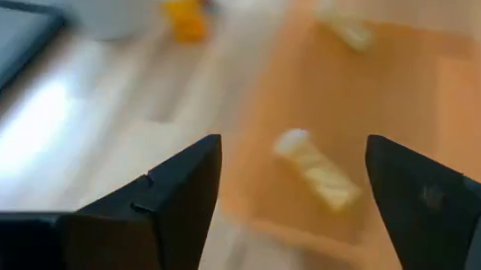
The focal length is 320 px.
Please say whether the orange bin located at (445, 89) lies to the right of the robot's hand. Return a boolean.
True
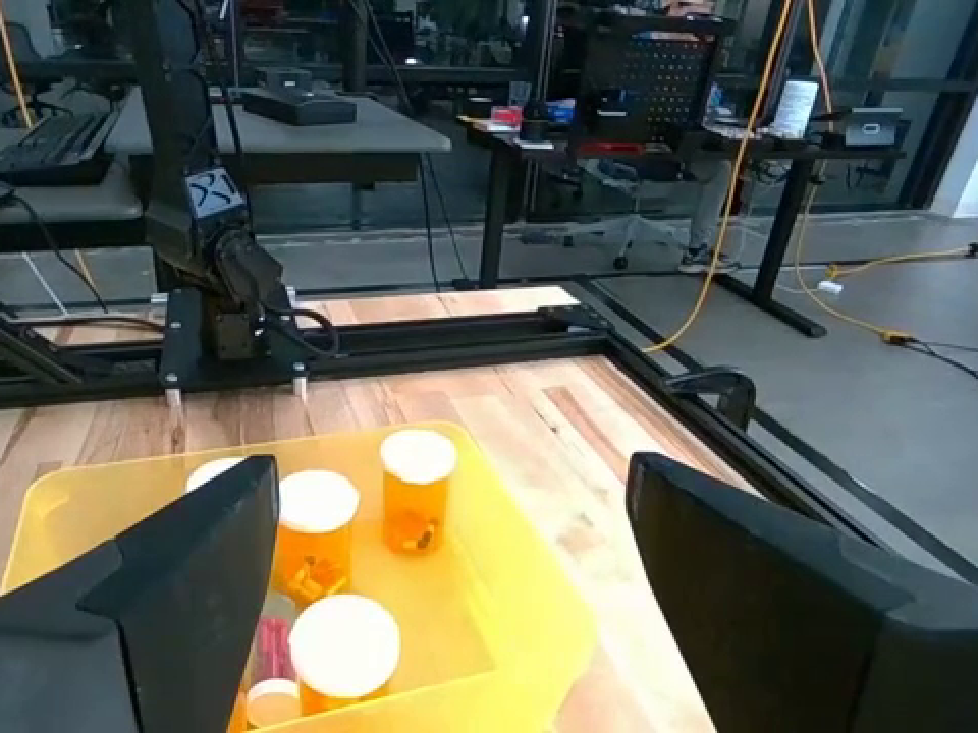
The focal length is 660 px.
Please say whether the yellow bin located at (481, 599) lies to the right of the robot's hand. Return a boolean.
True
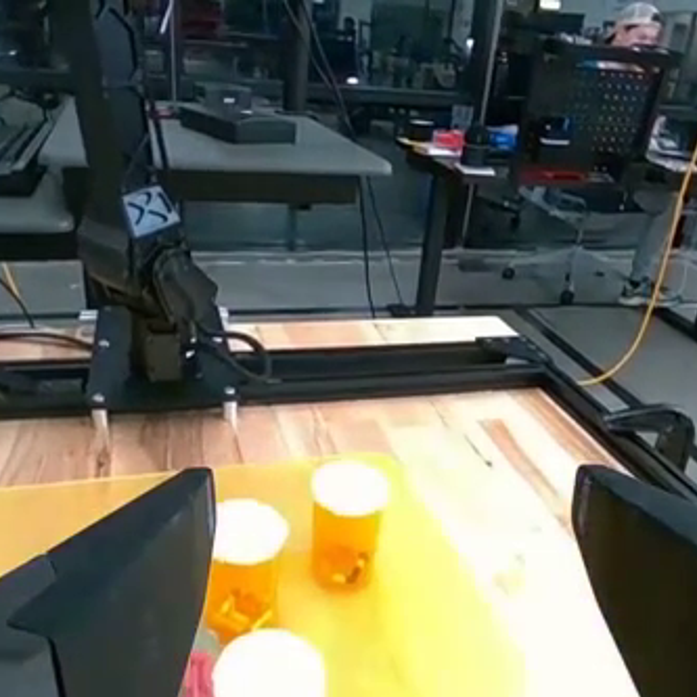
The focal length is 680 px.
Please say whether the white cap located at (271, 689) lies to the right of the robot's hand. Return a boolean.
False
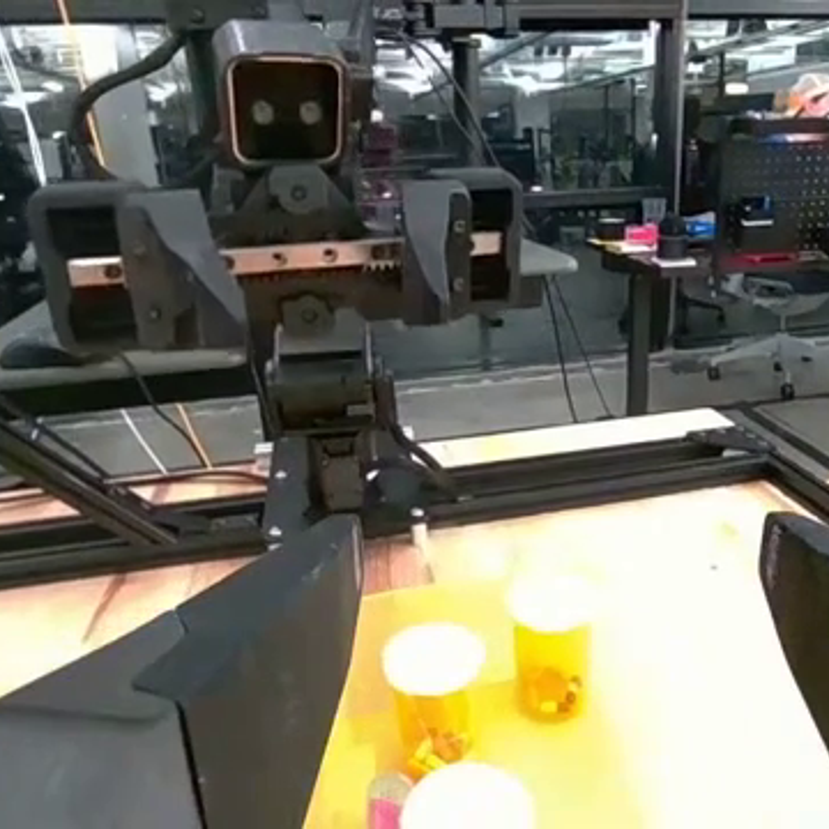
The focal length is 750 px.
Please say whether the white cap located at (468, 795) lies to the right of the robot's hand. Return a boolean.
False
